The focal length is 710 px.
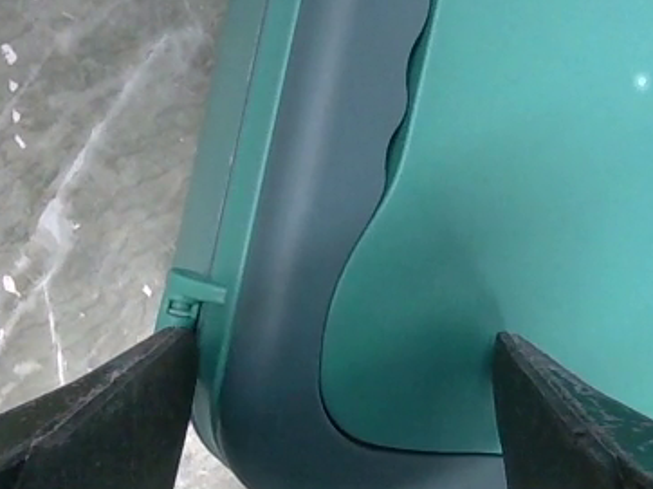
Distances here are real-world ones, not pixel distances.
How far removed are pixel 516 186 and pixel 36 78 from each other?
19.0cm

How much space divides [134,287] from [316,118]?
0.553 feet

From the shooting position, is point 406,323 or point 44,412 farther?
point 406,323

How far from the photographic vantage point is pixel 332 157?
0.435ft

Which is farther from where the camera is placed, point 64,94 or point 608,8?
point 64,94

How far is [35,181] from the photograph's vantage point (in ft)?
0.866

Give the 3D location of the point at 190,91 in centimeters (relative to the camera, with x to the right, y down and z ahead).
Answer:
(-5.2, -5.9, 27.5)

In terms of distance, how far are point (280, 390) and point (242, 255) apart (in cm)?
2.7

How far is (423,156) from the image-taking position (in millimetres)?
138

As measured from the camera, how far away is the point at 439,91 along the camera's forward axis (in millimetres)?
137

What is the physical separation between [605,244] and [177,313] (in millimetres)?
93

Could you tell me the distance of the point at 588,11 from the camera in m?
0.144

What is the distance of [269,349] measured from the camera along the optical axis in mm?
133

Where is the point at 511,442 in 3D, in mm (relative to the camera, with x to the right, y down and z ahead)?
(34, 36, 127)

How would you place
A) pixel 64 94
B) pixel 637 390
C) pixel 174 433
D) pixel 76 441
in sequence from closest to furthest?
1. pixel 76 441
2. pixel 174 433
3. pixel 637 390
4. pixel 64 94

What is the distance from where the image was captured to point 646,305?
0.157 meters

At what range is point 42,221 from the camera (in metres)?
0.266

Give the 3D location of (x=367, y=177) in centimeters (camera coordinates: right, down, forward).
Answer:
(0.8, -1.3, 13.5)

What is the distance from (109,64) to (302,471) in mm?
185

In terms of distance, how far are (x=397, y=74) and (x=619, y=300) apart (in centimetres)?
7.2

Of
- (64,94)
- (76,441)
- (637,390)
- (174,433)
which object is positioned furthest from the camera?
(64,94)

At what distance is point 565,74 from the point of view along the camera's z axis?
0.144 meters

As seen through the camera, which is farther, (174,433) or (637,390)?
(637,390)
